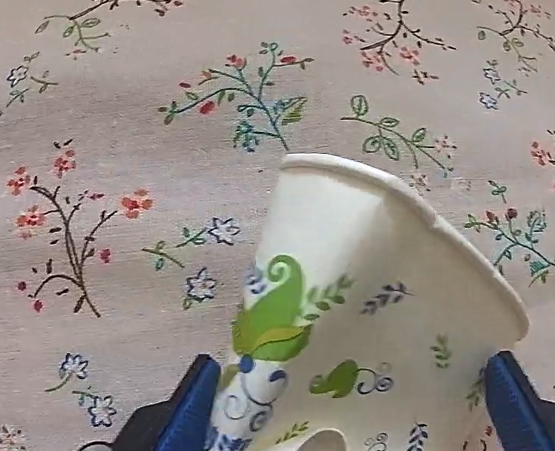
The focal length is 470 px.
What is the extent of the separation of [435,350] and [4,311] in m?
0.12

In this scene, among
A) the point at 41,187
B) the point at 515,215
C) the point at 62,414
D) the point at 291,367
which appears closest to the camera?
the point at 291,367

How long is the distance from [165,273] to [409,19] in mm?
155

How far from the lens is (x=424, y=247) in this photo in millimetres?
96

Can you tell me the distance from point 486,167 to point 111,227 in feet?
0.46

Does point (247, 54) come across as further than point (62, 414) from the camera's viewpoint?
Yes

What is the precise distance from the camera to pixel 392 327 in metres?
0.10

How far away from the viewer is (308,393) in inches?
3.68

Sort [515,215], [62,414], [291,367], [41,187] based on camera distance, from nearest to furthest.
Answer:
[291,367] → [62,414] → [41,187] → [515,215]

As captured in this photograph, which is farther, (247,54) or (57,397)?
(247,54)

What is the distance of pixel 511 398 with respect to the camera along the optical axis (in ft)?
0.29

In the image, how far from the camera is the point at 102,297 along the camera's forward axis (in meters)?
0.13

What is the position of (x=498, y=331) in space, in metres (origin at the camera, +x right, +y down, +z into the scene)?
(0.054, 0.026, 0.104)

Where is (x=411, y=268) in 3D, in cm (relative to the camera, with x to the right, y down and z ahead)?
(2.8, 0.9, 9.6)

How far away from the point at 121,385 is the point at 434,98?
15.6 centimetres

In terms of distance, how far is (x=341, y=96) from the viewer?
0.17 metres

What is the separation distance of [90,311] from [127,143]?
5.6 cm

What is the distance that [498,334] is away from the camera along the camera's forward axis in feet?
0.34

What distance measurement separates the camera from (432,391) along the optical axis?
4.02 inches

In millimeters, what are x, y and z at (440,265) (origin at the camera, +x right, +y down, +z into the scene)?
(36, 9, 98)

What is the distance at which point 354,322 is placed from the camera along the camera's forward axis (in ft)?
0.31

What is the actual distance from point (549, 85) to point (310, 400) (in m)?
0.20
